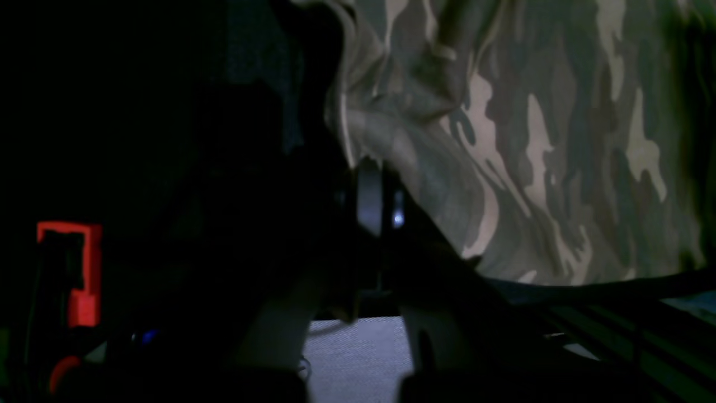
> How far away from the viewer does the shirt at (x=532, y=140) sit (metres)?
0.169 m
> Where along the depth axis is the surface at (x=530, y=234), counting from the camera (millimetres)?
179 mm
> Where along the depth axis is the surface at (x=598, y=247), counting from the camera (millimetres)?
186 mm
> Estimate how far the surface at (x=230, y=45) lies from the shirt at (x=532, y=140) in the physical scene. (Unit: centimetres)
16.9 cm
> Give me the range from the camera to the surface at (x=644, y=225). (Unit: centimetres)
18.7 cm
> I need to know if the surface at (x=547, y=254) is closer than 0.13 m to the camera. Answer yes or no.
No
